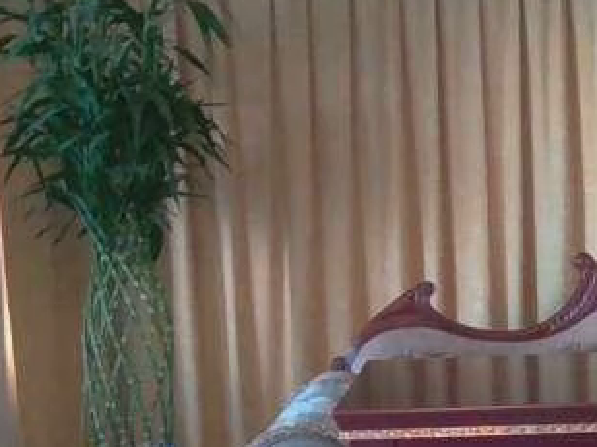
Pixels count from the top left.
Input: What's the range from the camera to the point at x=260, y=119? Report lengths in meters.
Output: It's 3.326 meters away.
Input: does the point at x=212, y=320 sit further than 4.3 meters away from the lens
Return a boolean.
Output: false
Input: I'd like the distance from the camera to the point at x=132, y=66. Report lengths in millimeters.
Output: 2649 millimeters or so.
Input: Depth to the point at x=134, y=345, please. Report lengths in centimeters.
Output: Depth: 281.8 centimeters.
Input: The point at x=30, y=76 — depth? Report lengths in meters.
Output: Somewhere near 3.444 meters.
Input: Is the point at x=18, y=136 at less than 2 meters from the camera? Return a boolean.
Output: false
